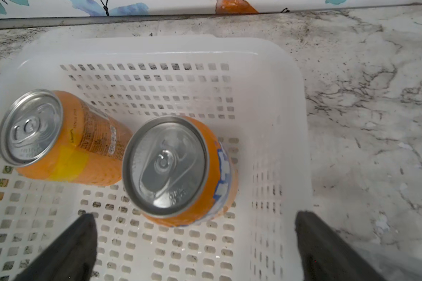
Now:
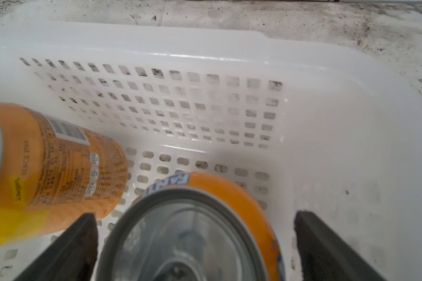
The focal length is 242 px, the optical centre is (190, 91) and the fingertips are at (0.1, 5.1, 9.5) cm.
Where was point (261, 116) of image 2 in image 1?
[223, 90]
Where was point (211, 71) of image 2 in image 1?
[185, 61]
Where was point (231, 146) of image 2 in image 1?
[209, 120]
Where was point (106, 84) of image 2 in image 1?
[119, 79]
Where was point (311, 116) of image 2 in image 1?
[250, 84]
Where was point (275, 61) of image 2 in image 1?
[221, 50]
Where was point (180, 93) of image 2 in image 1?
[168, 79]
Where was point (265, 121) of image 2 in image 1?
[226, 94]
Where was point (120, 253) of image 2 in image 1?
[135, 152]
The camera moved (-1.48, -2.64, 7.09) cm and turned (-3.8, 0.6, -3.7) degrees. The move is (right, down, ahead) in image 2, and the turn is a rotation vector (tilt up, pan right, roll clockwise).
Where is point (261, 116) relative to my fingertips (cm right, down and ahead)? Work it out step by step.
Match in image 1: (223, 90)
Lens distortion: small
Corrected for the turn = (223, 90) rotated by (3.8, -0.6, 3.7) degrees = (221, 76)
Shift in x = 221 - 261 = -40 px
Pixels from centre = 221 - 190 = 31 px
Depth = (focal length * move right - pixels from centre * move ahead) / shift = (242 * (-1.48) - 31 * 7.09) / (-40) = (-358.16 - 219.79) / (-40) = -577.95 / (-40) = 14.4 cm
Right of the camera = (x - centre x) * depth / focal length = (261 - 190) * 14.4 / 242 = 4.2 cm
Down from the camera = (y - centre y) * depth / focal length = (116 - 91) * 14.4 / 242 = 1.5 cm
From the fingertips = (right, down, depth) - fingertips = (4.2, 1.5, 14.4) - (0.1, 5.1, 9.5) = (4.1, -3.6, 4.9) cm
If I closed now, would that point be between the fingertips? no
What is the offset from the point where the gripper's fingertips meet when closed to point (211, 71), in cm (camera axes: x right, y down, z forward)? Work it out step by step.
Match in image 1: (185, 61)
Lens distortion: small
Corrected for the turn = (185, 61) rotated by (3.8, -0.6, 3.7) degrees = (185, 44)
Shift in y = 44 - 71 = -27 px
Pixels from centre = 44 - 91 = -47 px
Depth = (focal length * move down - pixels from centre * move ahead) / shift = (242 * (-2.64) - (-47) * 7.09) / (-27) = (-638.88 - (-333.23)) / (-27) = -305.65 / (-27) = 11.3 cm
Right of the camera = (x - centre x) * depth / focal length = (211 - 190) * 11.3 / 242 = 1.0 cm
Down from the camera = (y - centre y) * depth / focal length = (71 - 91) * 11.3 / 242 = -0.9 cm
From the fingertips = (right, down, depth) - fingertips = (1.0, -0.9, 11.3) - (0.1, 5.1, 9.5) = (0.9, -6.0, 1.8) cm
If I closed now, would that point be between the fingertips? no
